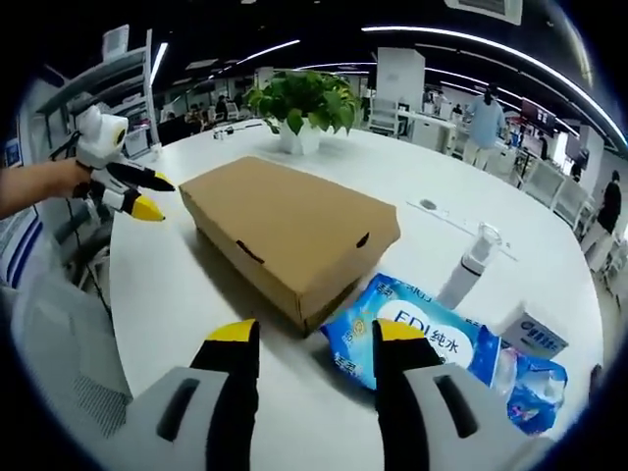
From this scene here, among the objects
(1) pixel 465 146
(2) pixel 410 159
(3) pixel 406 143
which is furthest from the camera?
(1) pixel 465 146

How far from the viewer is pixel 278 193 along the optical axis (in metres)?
0.242

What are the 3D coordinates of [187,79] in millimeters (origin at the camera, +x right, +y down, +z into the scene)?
(-3772, -4502, 4002)

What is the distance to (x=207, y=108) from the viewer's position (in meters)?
4.735

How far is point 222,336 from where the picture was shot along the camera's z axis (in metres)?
0.085

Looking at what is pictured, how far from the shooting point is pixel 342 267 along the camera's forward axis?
168mm

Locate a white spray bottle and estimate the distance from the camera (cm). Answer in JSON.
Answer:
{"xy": [469, 265], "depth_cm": 15.6}

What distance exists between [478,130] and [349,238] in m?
2.661

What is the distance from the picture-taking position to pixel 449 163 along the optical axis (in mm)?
671

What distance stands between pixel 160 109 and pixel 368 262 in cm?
689.9

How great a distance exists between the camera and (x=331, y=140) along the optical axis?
32.02 inches

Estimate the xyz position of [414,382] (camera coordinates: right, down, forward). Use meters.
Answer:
(0.034, 0.052, 0.051)

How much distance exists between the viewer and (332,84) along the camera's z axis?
0.513 meters

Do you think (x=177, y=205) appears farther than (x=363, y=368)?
Yes

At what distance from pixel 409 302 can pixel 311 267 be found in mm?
115

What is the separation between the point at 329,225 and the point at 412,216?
0.822 ft

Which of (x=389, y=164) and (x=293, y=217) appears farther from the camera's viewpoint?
(x=389, y=164)

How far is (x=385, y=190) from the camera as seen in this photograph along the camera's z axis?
45.0 centimetres

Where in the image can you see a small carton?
[535, 337]
